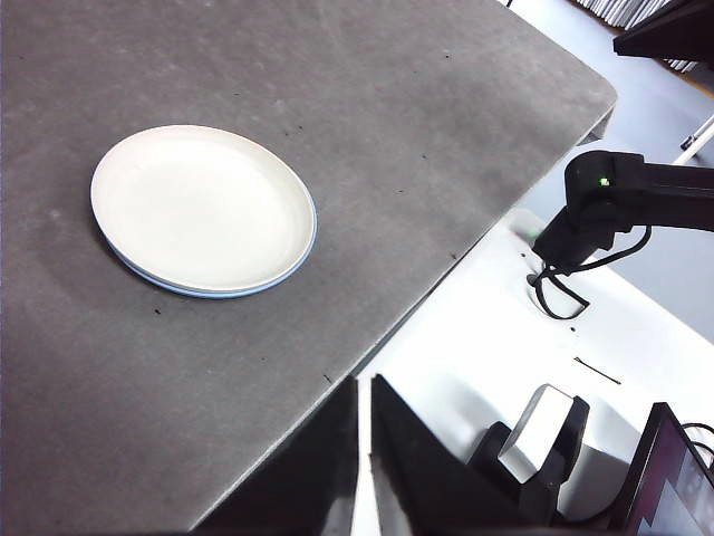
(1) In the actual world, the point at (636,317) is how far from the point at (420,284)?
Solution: roughly 27.7 cm
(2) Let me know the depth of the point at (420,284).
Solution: roughly 54.8 cm
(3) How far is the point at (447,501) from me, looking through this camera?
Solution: roughly 7.1 cm
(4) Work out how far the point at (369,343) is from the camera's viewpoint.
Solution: roughly 48.8 cm
